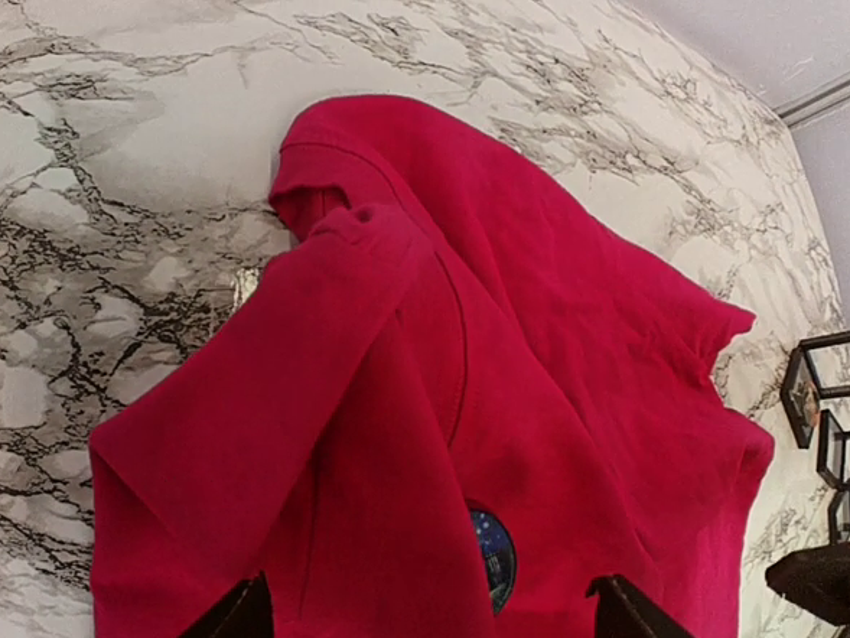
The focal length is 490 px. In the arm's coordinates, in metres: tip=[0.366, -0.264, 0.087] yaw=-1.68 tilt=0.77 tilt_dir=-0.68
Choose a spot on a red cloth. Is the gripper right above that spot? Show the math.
Red cloth: at (462, 344)
Where the gripper would land: (375, 572)
Offset right in the image ≈ 0.030 m
Offset up in the image ≈ 0.067 m
Image right, in the arm's axes = (cos(yaw), sin(yaw)) = (cos(-1.68), sin(-1.68)) = (-0.109, -0.994)
Image up, in the arm's axes = (-sin(yaw), cos(yaw)) = (0.994, -0.109)
Move = offset right × image right + offset up × image up = 0.030 × (-0.109, -0.994) + 0.067 × (0.994, -0.109) = (0.063, -0.037) m
Goal = tip + move = (0.366, -0.264) + (0.063, -0.037) = (0.429, -0.301) m
Distance to move = √(0.063² + (-0.037)²) = 0.073 m
Lined up (within 0.02 m)? 0.073 ≥ 0.02, so no
